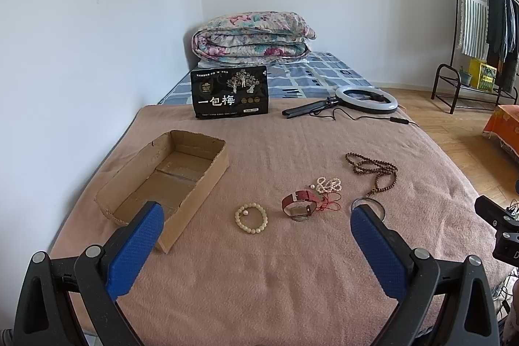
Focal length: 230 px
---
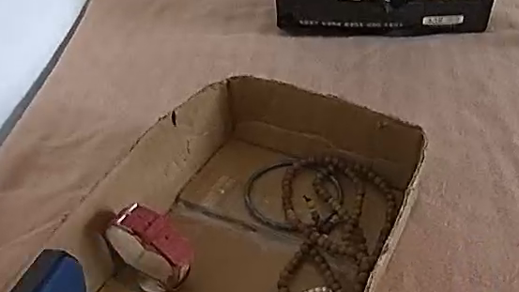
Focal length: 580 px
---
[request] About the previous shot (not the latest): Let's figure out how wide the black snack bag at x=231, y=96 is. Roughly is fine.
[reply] 15 cm or so.
